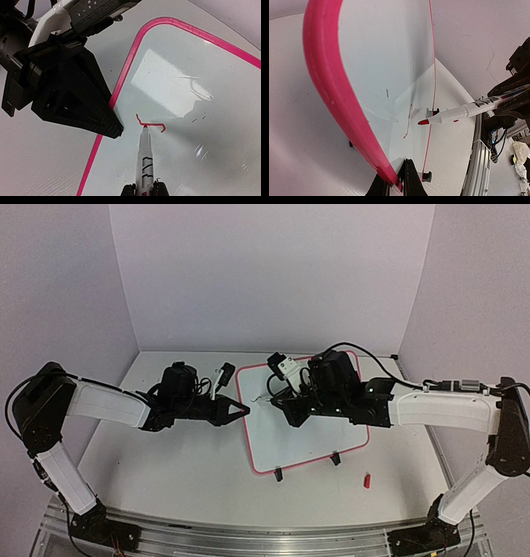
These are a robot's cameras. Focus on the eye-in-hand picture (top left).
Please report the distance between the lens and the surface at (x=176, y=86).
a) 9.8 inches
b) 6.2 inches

b

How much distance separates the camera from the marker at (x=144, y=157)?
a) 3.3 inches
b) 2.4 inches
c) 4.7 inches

c

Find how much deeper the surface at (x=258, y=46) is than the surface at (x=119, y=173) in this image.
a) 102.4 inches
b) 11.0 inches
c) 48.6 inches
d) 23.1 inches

b

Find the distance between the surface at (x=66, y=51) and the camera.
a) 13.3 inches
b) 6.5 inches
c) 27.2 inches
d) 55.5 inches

b

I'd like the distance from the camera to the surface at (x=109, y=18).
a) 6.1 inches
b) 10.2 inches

a

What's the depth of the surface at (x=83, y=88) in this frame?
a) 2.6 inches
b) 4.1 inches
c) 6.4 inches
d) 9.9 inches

c

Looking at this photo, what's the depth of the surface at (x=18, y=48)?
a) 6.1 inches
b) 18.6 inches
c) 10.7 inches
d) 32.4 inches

a

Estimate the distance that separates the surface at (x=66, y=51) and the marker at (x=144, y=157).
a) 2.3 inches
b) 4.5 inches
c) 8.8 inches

b

